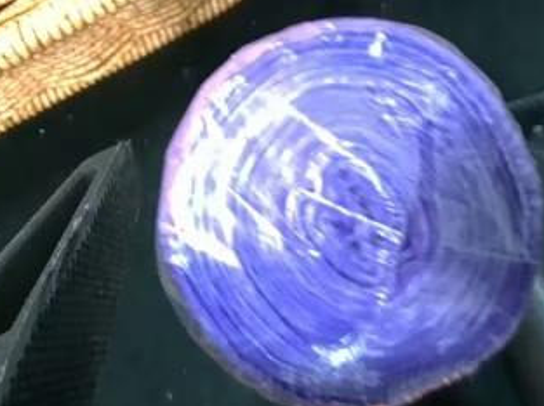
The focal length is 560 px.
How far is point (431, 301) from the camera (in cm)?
8.6
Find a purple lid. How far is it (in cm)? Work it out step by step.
Position in the image: (346, 216)
Edge pixels: (257, 41), (433, 391)
Size in the image = √((433 − 257)² + (391 − 41)²) = 392 px
Real size ≈ 6.2 cm
Distance from the camera = focal length × real size ÷ size in the image = 560 × 6.2 ÷ 392 = 8.9 cm
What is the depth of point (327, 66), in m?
0.09
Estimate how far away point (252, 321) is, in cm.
8.8
